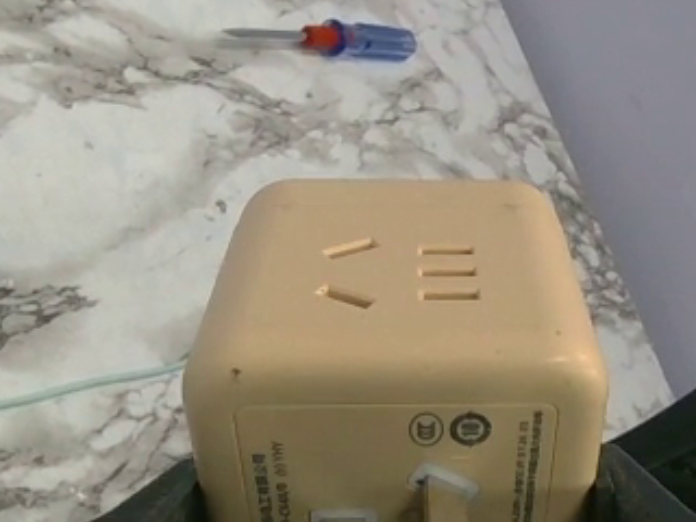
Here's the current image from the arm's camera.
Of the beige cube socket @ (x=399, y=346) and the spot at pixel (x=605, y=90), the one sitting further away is the spot at pixel (x=605, y=90).
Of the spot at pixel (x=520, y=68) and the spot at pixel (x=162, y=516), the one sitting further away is the spot at pixel (x=520, y=68).
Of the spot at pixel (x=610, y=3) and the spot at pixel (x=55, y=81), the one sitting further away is the spot at pixel (x=610, y=3).
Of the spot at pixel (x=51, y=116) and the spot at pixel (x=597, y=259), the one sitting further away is the spot at pixel (x=597, y=259).
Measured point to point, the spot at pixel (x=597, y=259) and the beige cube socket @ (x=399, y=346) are 71 cm apart.
